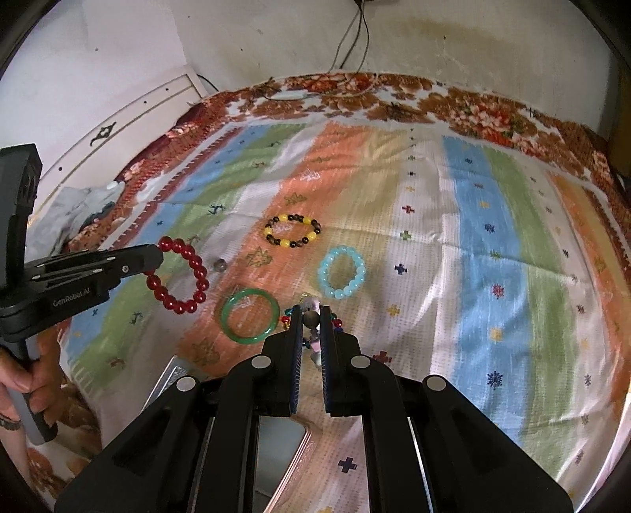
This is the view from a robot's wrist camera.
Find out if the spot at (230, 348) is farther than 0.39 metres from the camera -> No
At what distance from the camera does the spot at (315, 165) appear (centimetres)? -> 47.3 centimetres
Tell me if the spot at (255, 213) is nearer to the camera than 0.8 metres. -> Yes
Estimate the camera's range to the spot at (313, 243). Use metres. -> 0.341 metres
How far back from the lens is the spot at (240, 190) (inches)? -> 17.6 inches
